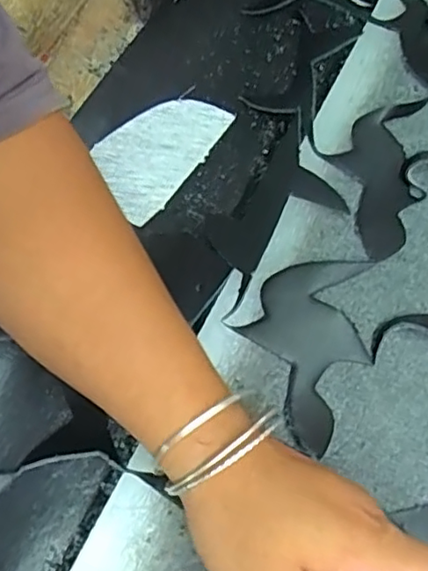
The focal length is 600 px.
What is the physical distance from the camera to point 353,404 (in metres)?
0.343

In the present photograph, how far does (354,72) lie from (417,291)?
15.9 centimetres

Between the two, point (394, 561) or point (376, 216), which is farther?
point (376, 216)

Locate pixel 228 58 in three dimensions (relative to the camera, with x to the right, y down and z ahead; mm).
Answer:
(11, -172, 448)

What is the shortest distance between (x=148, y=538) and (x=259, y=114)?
28.9 centimetres

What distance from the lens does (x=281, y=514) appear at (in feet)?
0.828

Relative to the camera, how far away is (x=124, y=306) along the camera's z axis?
0.274 metres

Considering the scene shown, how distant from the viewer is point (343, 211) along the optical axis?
37.5 cm

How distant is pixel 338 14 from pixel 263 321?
0.259 metres

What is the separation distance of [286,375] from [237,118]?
199mm

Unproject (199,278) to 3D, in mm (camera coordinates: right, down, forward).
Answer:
(-9, -5, 366)

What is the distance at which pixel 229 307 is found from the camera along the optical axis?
0.351 meters

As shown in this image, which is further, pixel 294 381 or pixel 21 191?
pixel 294 381

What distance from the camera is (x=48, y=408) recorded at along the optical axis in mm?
356

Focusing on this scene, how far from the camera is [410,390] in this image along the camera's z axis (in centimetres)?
35.0

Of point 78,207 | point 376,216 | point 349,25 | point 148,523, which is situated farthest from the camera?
point 349,25

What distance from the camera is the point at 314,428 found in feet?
1.108

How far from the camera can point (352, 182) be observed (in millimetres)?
387

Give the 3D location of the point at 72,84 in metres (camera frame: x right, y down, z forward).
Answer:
(-0.100, -0.141, 0.413)

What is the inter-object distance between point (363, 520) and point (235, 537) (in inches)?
2.09

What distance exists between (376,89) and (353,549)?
11.67 inches

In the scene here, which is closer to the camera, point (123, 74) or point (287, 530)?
point (287, 530)

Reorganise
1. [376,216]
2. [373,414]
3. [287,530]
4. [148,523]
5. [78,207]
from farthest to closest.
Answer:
[376,216], [373,414], [148,523], [78,207], [287,530]
